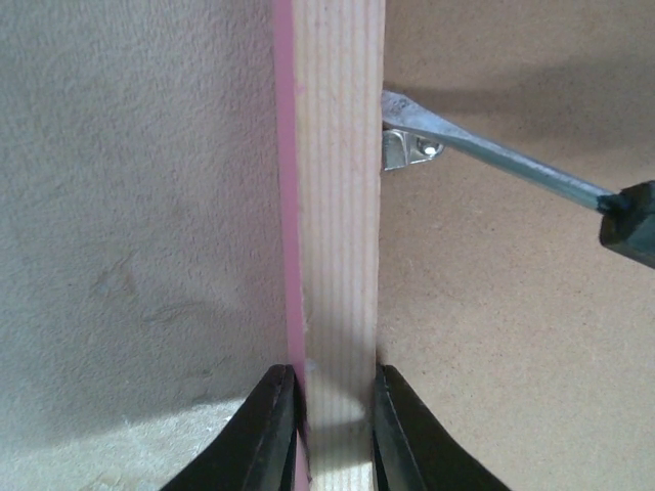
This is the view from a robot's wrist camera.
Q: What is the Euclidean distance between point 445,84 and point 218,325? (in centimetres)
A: 7.1 centimetres
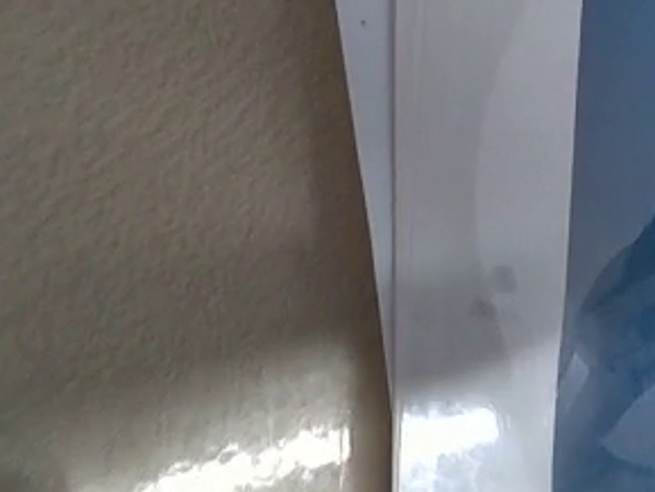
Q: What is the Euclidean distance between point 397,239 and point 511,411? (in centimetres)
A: 3.0 centimetres
